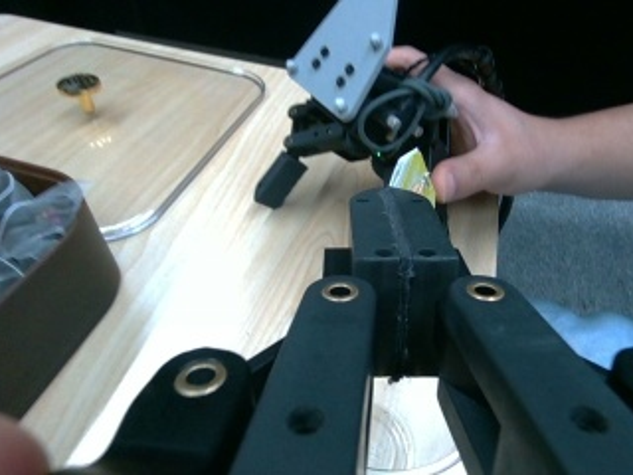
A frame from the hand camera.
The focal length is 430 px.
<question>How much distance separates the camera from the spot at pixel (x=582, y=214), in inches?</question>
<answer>Its depth is about 49.1 inches.</answer>
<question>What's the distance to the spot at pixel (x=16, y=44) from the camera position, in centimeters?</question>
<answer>It's roughly 48.8 centimeters from the lens.</answer>
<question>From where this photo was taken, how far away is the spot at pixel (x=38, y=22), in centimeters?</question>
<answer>The spot at pixel (x=38, y=22) sits about 52.6 centimeters away.</answer>
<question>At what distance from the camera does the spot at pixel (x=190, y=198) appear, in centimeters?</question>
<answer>That's 32.7 centimeters.</answer>
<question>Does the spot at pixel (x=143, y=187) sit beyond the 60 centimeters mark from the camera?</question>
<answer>No.</answer>
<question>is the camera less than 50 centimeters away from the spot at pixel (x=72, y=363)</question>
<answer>Yes.</answer>
